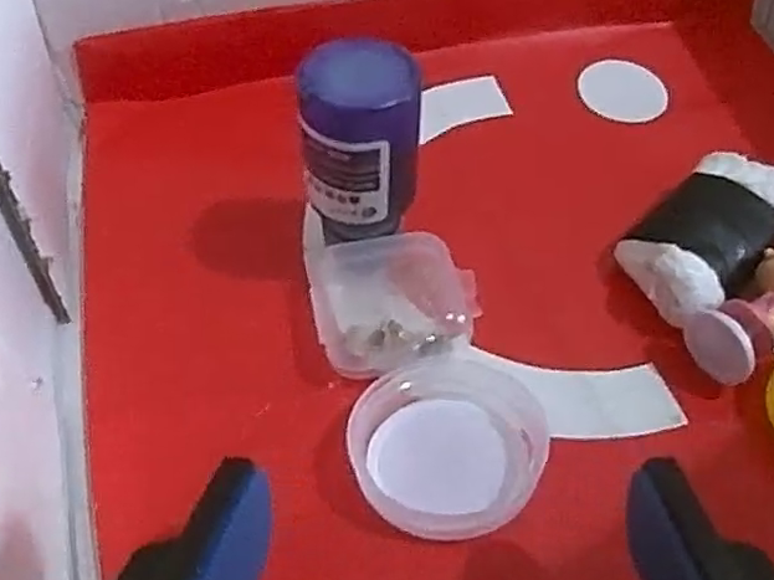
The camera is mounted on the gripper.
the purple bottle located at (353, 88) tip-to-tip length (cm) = 5
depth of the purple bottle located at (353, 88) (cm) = 15
